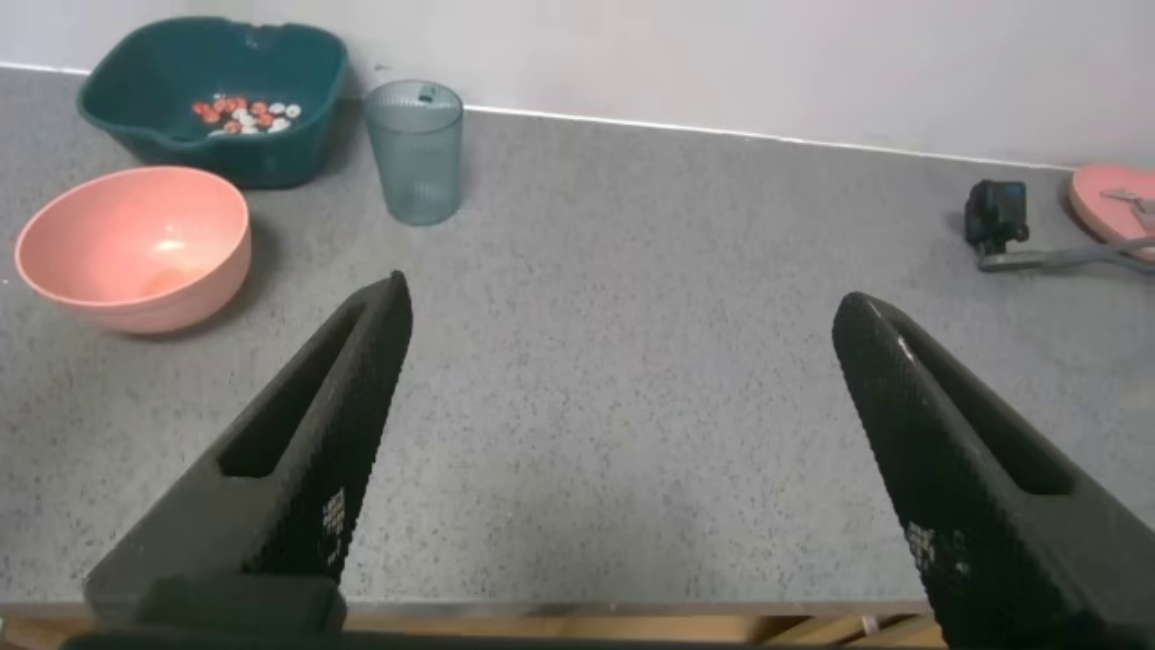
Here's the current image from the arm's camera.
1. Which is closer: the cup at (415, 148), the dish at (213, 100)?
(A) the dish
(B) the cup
B
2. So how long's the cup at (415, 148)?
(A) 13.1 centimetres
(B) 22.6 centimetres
A
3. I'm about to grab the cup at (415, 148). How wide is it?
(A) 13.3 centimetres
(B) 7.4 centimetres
B
